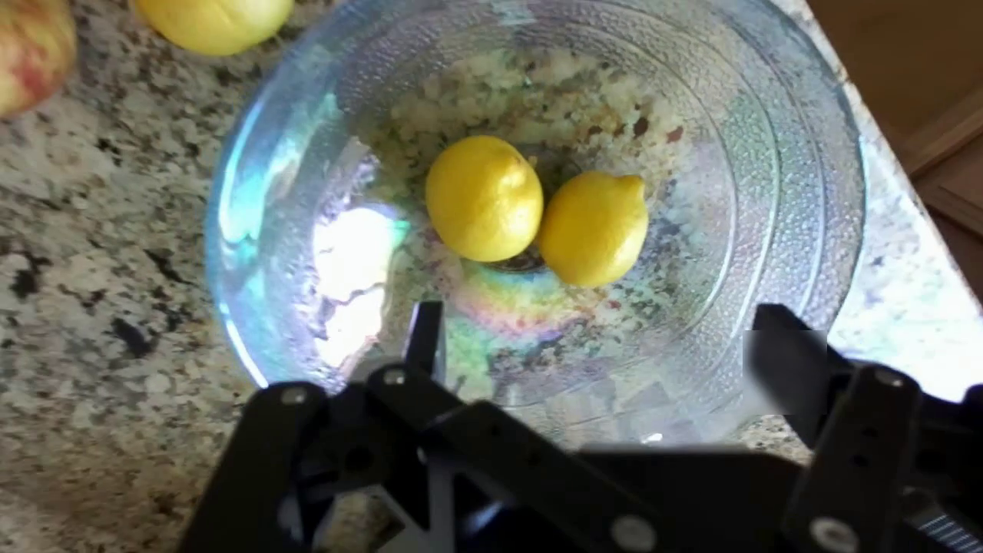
Q1. Nudging the apple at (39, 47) so it sits further from the image's vertical centre line means moving it which way, right or left?
A1. left

Q2. Suppose the camera were aimed squarely at the lemon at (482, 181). Which way, right or left, should it pan to center the apple?
A2. left

Q3. If y grows downward from the top of the photo, does the lemon have a bigger y than the apple?
A3. yes

